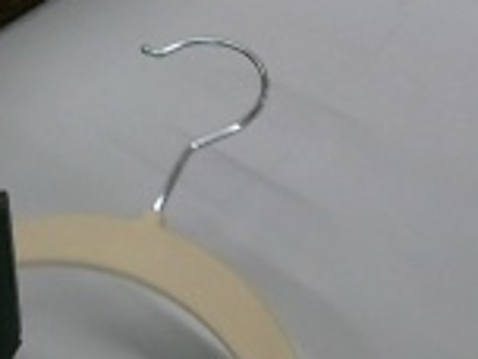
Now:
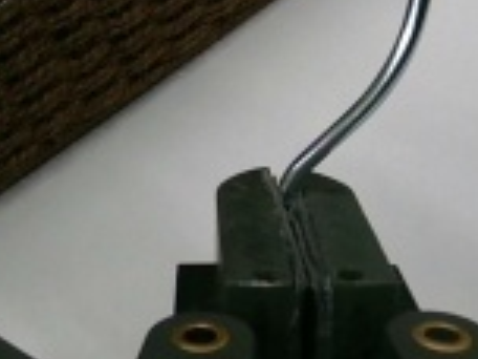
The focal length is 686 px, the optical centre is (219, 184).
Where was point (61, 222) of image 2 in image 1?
out of view
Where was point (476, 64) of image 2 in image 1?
[267, 17]
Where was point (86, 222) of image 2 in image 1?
out of view
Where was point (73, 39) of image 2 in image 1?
out of view
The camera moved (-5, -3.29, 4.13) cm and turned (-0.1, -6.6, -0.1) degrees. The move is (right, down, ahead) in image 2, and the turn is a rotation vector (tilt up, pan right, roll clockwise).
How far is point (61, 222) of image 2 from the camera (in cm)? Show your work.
In image 1: out of view, so can't triangulate
Depth ≈ 29.7 cm
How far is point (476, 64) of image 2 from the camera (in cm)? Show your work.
In image 1: (267, 17)
Lens distortion: small
With the camera's turn undone = (267, 17) rotated by (0.1, 6.6, 0.1) degrees = (348, 13)
Parallax in x = 348 − 476 = -128 px
Pixels from centre = 348 − 219 = 129 px
Depth = (focal length × move right − pixels from centre × move ahead) ÷ parallax = (686 × (-5) − 129 × 4.13) ÷ (-128) = (-3430 − 532.77) ÷ (-128) = -3962.77 ÷ (-128) = 31.0 cm
